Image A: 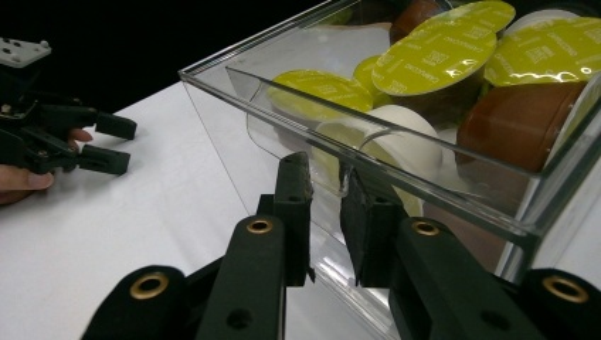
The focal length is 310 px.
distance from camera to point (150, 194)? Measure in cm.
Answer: 26 centimetres
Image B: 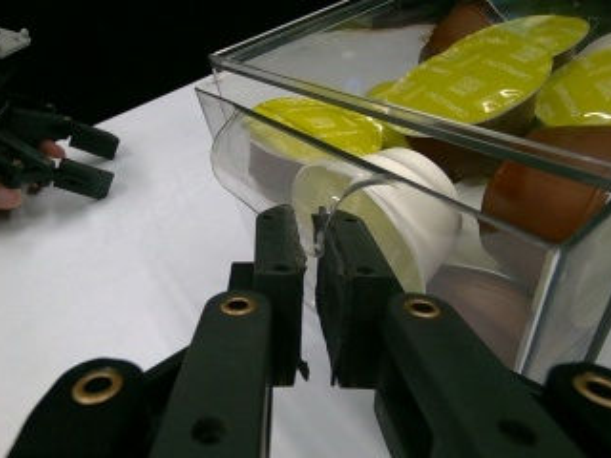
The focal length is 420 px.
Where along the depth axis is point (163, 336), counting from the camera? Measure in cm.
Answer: 20 centimetres
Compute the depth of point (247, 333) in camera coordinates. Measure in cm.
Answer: 6 centimetres
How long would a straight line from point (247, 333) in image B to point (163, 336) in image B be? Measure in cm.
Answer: 15 centimetres
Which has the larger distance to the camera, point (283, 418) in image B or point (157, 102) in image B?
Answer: point (157, 102) in image B
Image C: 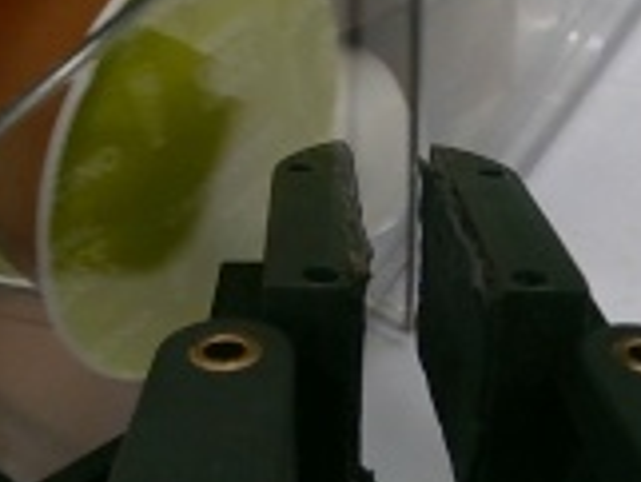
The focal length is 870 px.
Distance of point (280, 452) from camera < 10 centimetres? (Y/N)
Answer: Y
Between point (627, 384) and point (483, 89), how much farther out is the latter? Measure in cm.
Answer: 9 centimetres
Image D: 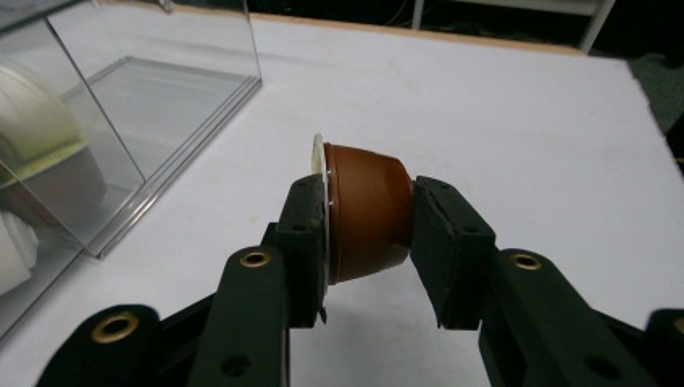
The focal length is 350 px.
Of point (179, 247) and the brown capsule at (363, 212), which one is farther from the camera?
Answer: point (179, 247)
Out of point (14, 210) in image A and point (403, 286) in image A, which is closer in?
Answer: point (403, 286) in image A
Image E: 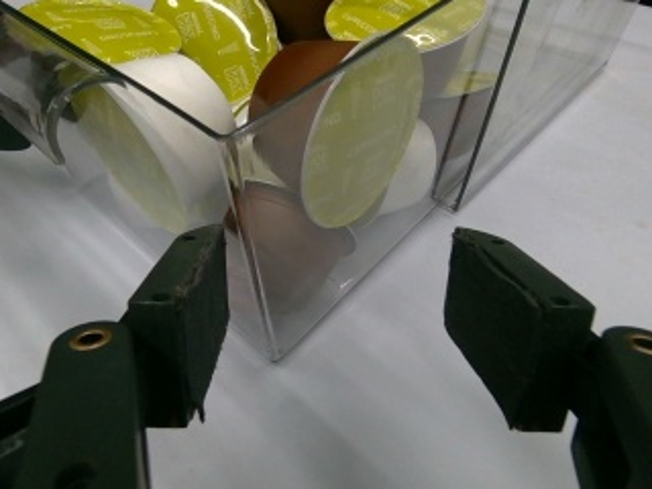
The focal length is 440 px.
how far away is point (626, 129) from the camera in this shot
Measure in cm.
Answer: 25 centimetres
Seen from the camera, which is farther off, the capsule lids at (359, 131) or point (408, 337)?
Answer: point (408, 337)
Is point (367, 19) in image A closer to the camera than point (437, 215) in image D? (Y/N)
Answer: N
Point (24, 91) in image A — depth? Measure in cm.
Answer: 25 centimetres
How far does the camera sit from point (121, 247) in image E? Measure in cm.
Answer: 19 centimetres
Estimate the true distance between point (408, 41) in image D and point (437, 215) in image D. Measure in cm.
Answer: 32 centimetres
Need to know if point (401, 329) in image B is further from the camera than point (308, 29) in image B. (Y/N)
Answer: N
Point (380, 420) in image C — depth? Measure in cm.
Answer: 16 centimetres
